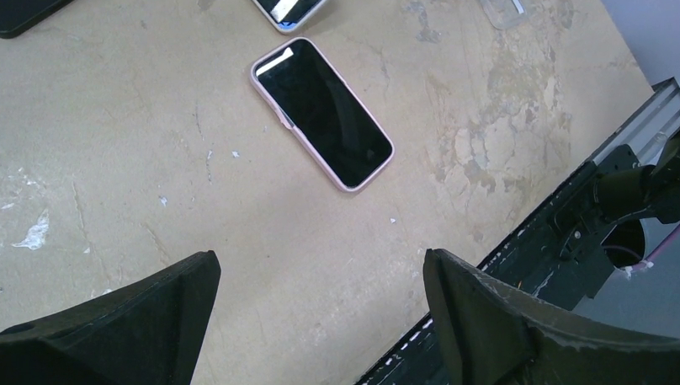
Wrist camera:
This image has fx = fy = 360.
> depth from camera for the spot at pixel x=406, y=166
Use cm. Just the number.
38.3
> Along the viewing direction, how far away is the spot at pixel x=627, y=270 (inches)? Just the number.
18.3
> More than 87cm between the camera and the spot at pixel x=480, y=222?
no
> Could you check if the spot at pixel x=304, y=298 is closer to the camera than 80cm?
yes
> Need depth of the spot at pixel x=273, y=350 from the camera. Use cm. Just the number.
30.4
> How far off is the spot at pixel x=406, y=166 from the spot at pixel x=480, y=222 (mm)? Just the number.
110
